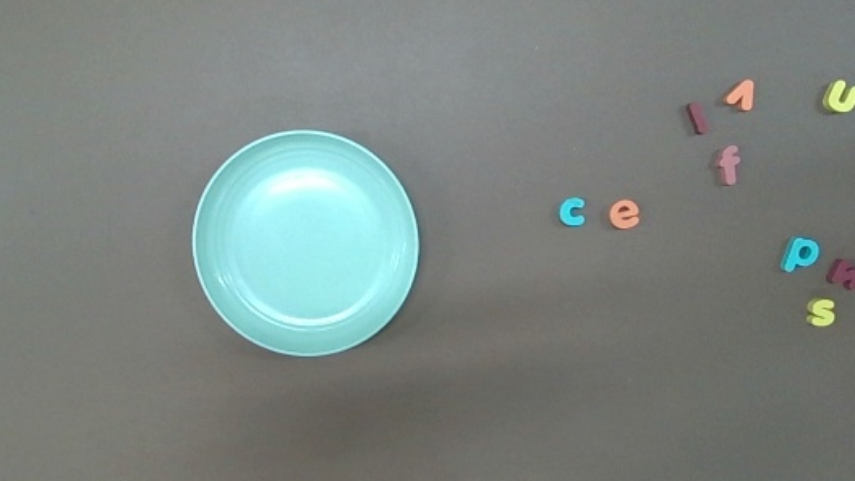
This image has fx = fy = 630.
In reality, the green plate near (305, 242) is 198 mm wide.
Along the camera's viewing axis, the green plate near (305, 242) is 562 mm out.
